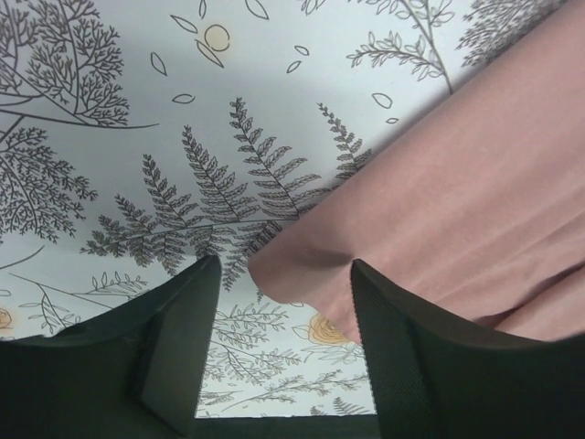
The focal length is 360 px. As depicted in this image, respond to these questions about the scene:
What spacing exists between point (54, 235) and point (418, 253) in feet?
0.496

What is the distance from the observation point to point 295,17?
105 mm

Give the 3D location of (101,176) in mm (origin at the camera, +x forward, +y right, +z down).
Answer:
(127, -66, -16)

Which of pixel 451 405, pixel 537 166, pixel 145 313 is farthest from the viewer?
pixel 537 166

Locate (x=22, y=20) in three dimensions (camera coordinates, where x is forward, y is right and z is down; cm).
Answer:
(9.5, -7.1, -5.4)

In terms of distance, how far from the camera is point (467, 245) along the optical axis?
158 mm

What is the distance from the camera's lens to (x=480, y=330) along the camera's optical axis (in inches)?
2.99

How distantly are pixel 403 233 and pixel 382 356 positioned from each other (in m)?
0.065

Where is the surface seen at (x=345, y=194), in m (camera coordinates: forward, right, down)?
(0.139, 0.023, -0.011)

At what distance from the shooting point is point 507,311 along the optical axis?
203 mm

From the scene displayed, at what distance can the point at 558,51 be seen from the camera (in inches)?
4.46

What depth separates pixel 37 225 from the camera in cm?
13.5

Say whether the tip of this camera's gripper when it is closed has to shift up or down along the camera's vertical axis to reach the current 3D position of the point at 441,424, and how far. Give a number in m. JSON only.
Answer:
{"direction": "down", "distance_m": 0.019}

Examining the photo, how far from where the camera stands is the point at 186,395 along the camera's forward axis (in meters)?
0.104

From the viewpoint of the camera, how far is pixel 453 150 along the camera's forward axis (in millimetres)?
127

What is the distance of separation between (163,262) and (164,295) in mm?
60

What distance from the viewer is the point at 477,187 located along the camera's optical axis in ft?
0.460

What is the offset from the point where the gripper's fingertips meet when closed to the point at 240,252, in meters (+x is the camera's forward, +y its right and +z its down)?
(0.010, -0.018, -0.005)

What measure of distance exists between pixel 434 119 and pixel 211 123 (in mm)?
78

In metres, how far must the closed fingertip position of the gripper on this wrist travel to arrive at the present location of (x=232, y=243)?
0.024

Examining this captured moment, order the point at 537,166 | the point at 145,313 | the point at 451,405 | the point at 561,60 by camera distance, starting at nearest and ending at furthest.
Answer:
the point at 451,405 < the point at 145,313 < the point at 561,60 < the point at 537,166

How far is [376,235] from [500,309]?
0.350 ft

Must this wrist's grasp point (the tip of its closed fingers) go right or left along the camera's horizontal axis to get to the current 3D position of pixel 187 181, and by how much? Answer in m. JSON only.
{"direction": "left", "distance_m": 0.035}

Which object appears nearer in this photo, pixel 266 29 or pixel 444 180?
pixel 266 29

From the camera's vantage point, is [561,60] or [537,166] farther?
[537,166]

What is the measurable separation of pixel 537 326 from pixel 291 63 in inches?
8.03
